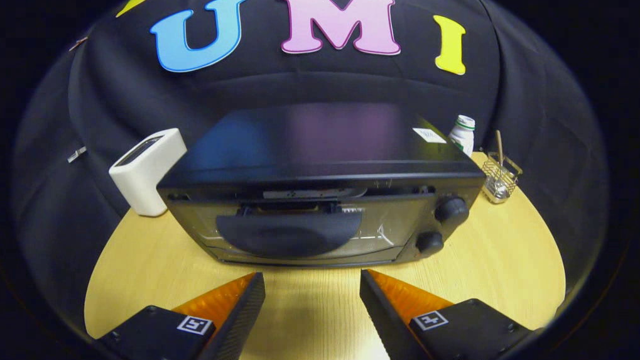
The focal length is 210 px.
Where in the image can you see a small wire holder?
(500, 177)

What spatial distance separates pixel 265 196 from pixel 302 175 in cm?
3.4

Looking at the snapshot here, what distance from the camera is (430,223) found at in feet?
0.597

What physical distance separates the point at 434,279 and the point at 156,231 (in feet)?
1.696

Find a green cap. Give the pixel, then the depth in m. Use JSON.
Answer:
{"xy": [465, 124], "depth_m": 0.331}

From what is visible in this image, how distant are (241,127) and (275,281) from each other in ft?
0.784

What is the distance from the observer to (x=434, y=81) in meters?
0.621

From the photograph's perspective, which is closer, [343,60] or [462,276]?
[462,276]

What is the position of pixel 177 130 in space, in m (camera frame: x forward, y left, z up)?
(0.416, 0.356, 0.151)

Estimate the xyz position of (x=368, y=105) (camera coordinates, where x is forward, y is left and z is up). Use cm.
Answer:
(29.3, -7.5, 13.1)

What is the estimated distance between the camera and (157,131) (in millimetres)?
597

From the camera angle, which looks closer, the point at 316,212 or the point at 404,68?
the point at 316,212

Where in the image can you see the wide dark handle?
[289, 234]

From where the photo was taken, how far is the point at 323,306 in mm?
217

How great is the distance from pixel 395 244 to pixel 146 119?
2.954 ft

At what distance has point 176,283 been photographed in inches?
8.97

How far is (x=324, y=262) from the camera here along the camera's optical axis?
238 mm

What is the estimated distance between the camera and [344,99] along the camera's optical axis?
65.3 cm

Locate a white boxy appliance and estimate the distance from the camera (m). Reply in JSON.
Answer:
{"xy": [147, 171], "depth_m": 0.326}

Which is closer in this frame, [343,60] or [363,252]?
[363,252]

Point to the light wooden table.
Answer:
[507,259]

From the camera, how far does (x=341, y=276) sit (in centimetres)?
25.6

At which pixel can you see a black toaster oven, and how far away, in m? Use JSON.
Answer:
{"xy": [320, 190], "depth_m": 0.149}
